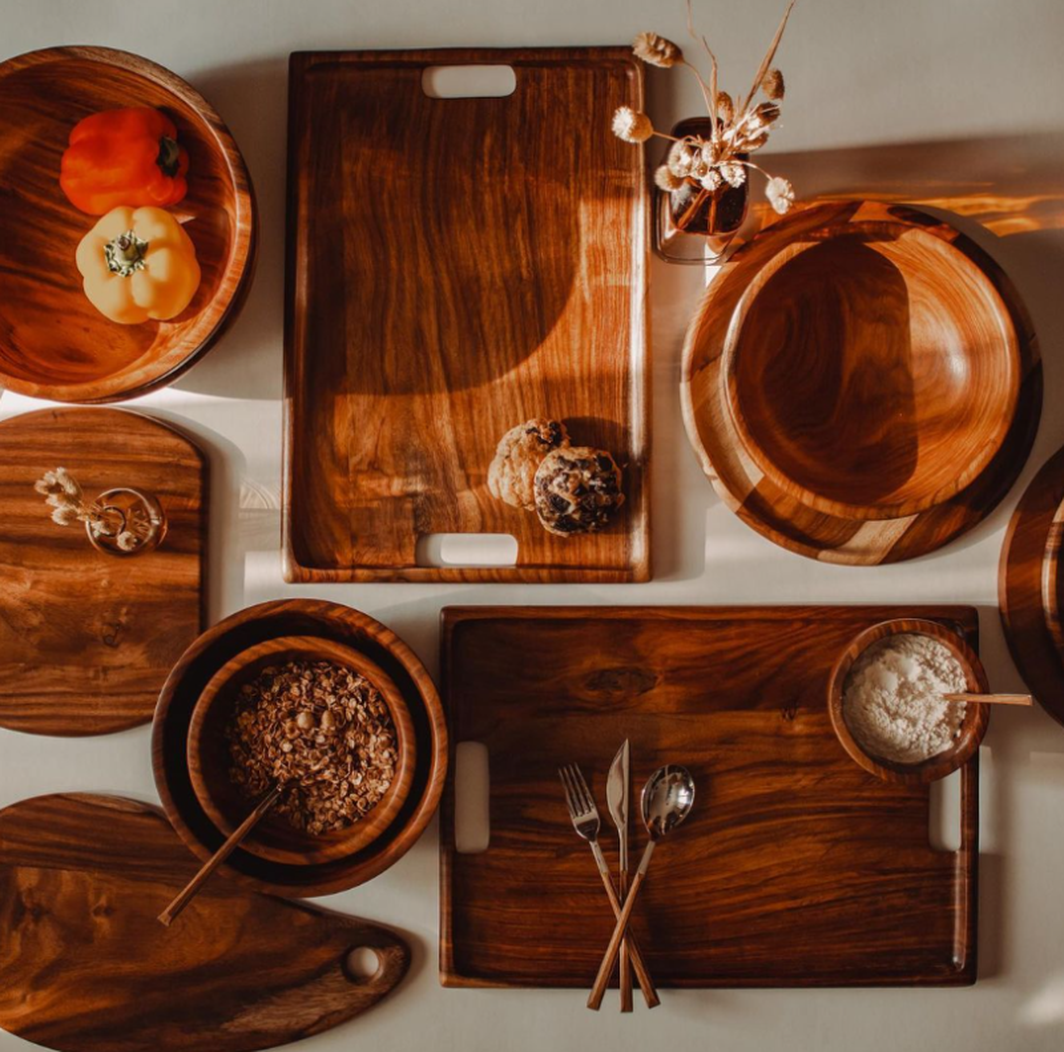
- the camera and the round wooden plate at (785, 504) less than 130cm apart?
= yes
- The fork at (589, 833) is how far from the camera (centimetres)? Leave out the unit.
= 104.5
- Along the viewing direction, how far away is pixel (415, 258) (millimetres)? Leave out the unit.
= 1066
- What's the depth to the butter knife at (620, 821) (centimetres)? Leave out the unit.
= 104.3
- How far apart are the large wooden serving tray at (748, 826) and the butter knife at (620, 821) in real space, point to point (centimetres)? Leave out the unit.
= 10.6
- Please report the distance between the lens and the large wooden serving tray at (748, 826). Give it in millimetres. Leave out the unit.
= 1063
